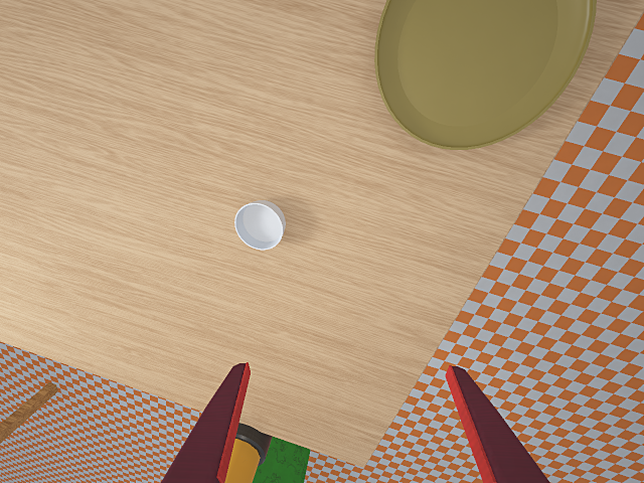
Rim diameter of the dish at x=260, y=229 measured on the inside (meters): 0.048 m
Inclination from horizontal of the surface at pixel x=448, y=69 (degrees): 0 deg
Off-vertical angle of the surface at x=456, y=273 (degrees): 90 deg
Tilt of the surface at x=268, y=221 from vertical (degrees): 90 deg
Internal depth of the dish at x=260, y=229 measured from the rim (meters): 0.013 m
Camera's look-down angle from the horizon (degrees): 63 deg
